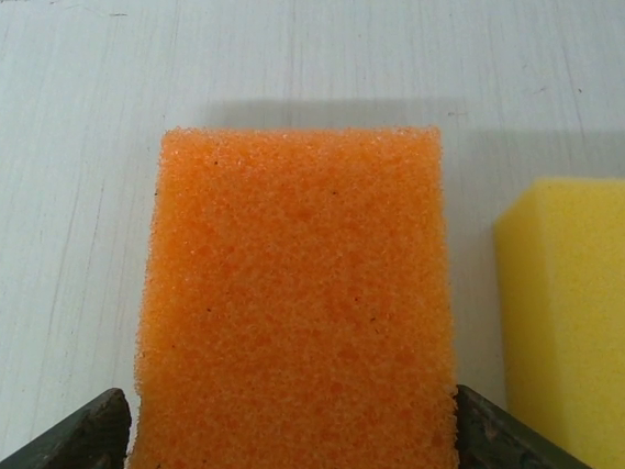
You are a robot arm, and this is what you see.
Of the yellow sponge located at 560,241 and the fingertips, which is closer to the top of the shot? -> The yellow sponge located at 560,241.
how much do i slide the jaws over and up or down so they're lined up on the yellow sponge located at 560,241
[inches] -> 2.3 inches right and 1.4 inches up.
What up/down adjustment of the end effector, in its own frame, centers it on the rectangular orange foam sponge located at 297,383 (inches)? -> 0.5 inches up.
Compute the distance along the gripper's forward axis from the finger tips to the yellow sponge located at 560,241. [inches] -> 0.5 inches.
